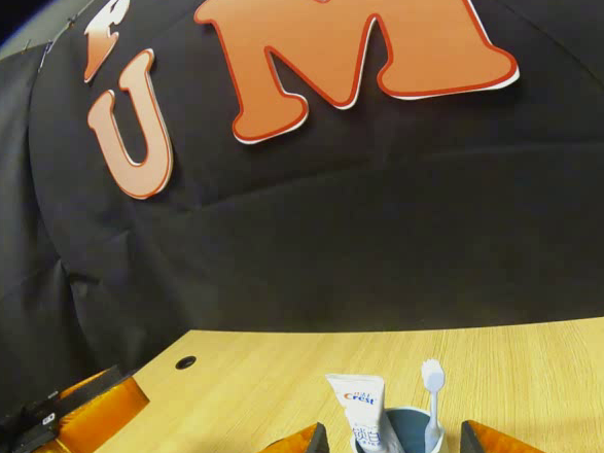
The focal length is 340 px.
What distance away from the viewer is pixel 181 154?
544 millimetres

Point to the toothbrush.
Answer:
(432,385)

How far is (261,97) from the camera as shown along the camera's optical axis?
0.428m

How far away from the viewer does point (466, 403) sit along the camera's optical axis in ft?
0.968

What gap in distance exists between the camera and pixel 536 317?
382 mm

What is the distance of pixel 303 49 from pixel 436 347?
20.18 inches

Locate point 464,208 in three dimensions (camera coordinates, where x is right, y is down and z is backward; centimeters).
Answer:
(19.8, -3.1, -37.3)

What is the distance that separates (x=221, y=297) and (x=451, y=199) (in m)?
0.496

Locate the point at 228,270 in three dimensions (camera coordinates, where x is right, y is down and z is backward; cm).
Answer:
(-14.2, 8.9, -61.8)

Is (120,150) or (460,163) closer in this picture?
(460,163)

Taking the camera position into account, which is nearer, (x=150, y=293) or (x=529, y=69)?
(x=529, y=69)

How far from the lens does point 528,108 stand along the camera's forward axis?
284 mm

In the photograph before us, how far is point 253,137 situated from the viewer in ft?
1.522

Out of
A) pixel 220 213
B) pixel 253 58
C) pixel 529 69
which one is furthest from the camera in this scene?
pixel 220 213

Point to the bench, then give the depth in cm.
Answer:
(568, 401), 22.3 cm

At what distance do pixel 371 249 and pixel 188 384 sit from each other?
0.445m

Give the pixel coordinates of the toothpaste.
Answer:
[364, 426]

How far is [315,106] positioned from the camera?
40.4 cm

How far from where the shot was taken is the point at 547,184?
0.307 meters

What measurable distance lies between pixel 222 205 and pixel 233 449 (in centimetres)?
42.3
